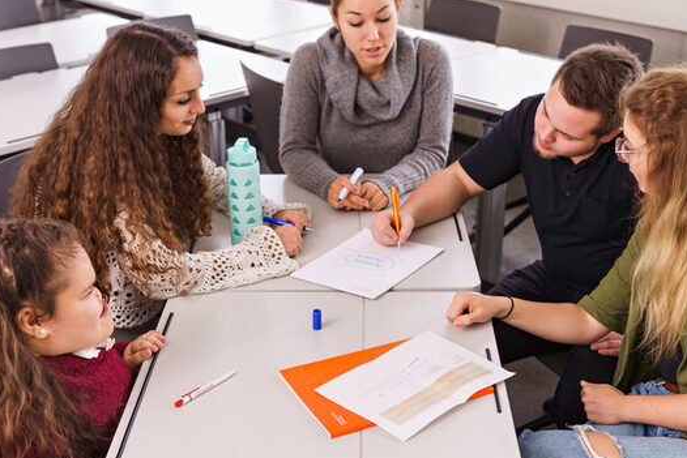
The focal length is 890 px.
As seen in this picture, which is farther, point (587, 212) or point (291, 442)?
point (587, 212)

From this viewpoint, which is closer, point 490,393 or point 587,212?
point 490,393

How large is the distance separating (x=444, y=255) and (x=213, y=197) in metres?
0.66

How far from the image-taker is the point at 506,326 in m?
2.29

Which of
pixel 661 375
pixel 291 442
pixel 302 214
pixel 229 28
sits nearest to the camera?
pixel 291 442

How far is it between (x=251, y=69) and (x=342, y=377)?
1.58 m

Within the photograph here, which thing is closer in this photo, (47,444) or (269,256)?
(47,444)

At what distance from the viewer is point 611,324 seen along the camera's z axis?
1889 mm

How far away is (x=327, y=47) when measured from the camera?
8.17 ft

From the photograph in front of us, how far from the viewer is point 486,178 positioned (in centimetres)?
231

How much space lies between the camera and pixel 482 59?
3696 millimetres

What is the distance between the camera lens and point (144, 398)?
1639 millimetres

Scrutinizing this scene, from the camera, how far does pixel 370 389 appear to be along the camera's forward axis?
5.31 ft

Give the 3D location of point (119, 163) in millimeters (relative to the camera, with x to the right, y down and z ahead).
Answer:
(-491, -143, 1959)

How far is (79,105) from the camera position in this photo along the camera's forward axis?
6.61 ft

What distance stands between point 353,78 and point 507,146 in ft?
1.57

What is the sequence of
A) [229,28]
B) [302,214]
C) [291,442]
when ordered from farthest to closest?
1. [229,28]
2. [302,214]
3. [291,442]

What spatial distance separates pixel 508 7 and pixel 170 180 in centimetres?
300

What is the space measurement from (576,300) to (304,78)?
95 centimetres

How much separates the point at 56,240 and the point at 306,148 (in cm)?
104

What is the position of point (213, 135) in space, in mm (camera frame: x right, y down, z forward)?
(-501, -362, 3450)

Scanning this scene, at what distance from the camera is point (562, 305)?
1952mm

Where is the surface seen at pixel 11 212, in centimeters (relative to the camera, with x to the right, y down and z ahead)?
(-76, -4, 204)
